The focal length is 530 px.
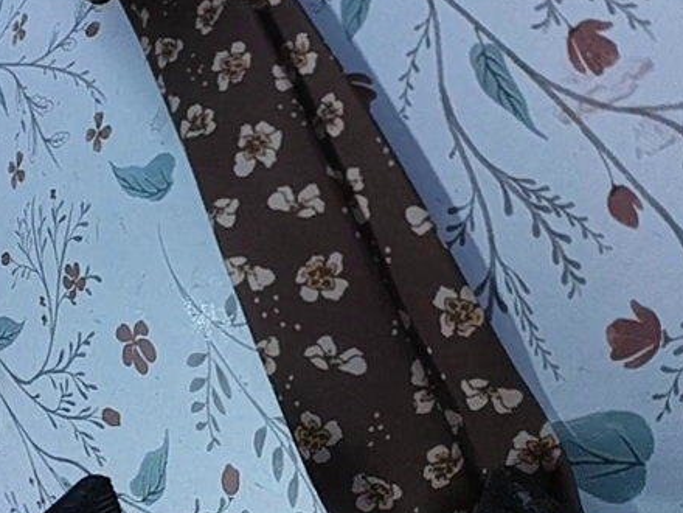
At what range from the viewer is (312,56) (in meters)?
0.111

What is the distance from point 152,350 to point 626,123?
132mm

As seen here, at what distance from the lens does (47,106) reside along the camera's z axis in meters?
0.167

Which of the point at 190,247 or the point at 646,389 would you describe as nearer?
the point at 646,389

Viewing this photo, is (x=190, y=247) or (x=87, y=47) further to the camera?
(x=87, y=47)

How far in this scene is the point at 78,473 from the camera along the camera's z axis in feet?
0.542

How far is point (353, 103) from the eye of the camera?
0.109 meters

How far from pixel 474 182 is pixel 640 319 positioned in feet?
0.140

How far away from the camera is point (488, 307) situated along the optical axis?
0.337 ft

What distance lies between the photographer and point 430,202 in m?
0.108

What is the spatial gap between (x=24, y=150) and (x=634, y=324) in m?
0.203

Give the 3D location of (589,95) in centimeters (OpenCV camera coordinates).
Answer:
(4.8, -3.0, 9.2)

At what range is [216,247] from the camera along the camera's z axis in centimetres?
13.2

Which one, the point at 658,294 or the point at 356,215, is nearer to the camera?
the point at 658,294

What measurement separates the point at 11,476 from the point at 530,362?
219mm

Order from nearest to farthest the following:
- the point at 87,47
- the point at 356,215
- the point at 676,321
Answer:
the point at 676,321
the point at 356,215
the point at 87,47

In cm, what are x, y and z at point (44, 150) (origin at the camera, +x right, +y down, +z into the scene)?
(-10.7, -3.8, 16.8)

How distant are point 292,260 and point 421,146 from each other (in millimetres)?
36

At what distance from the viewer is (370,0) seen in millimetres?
111

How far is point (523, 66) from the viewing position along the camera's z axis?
0.319 feet

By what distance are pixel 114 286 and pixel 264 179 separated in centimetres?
6.9

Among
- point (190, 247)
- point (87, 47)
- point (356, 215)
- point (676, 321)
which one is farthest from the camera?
point (87, 47)

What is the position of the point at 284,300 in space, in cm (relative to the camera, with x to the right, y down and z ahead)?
(-1.2, 1.0, 11.4)
